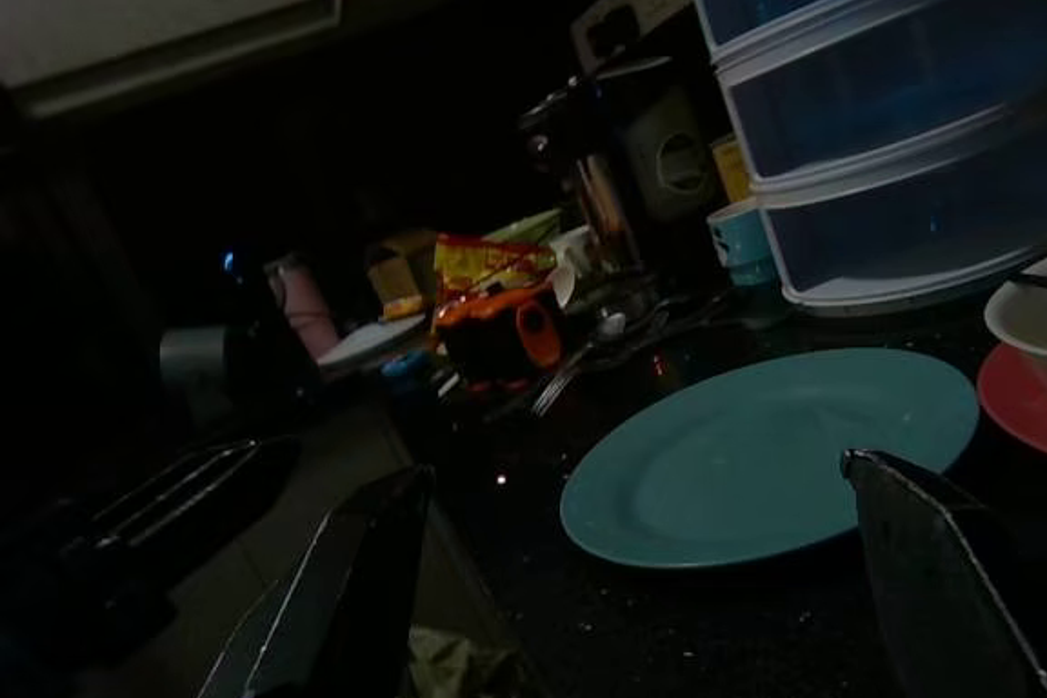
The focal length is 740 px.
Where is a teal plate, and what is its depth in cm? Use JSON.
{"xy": [720, 475], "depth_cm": 39.7}
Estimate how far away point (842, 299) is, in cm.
57.0
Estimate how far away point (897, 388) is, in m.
0.40
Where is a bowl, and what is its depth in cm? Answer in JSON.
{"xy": [1044, 322], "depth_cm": 33.8}
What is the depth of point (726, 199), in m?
0.84
